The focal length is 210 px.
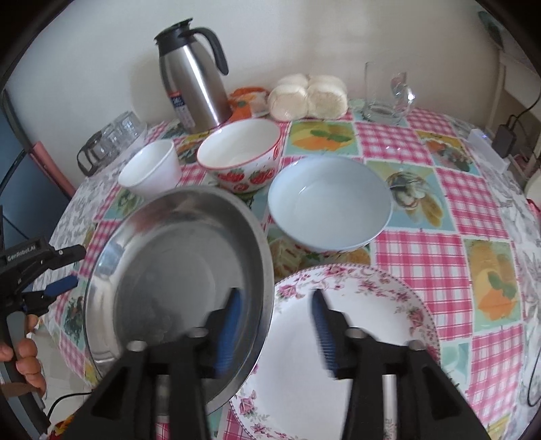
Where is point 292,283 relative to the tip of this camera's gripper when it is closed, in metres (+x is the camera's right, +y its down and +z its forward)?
(0.015, 0.002, 0.047)

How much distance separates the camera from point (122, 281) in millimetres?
200

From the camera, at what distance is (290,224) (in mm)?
196

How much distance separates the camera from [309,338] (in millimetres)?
166

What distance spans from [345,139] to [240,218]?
0.24 meters

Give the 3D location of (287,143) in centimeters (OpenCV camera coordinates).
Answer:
(2.1, -15.8, 31.7)

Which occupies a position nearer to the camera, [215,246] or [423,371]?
[423,371]

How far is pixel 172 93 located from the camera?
32.3 centimetres

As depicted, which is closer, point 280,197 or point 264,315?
point 264,315

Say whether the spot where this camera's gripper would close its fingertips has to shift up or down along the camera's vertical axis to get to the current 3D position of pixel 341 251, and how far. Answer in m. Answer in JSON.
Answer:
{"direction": "up", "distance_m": 0.027}

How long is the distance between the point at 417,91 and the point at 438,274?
0.49 meters

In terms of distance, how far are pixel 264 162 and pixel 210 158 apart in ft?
0.29

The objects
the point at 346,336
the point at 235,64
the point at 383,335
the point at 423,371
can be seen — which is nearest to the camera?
the point at 423,371

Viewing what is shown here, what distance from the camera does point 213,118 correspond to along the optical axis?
39.4 centimetres

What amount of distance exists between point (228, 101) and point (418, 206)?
1.466 ft

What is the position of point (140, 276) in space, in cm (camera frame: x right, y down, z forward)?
(-15.4, 4.3, 20.1)

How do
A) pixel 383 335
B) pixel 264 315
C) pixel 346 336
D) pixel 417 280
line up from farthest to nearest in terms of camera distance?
pixel 417 280 → pixel 383 335 → pixel 264 315 → pixel 346 336

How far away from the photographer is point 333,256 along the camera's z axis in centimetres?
20.8

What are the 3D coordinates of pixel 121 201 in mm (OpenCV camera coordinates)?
(-318, -77, 342)

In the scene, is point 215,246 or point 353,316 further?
point 215,246

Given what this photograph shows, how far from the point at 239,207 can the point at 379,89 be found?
1.130 ft

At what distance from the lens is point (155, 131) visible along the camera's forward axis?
0.49m

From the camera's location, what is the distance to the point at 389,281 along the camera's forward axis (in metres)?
0.16

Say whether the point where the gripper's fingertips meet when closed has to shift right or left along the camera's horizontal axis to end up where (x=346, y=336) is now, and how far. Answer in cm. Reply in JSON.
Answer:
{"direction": "right", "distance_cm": 2.8}

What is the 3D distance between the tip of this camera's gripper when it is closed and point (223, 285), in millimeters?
66

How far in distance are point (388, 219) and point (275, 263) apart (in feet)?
0.39

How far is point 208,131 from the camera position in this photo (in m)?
0.41
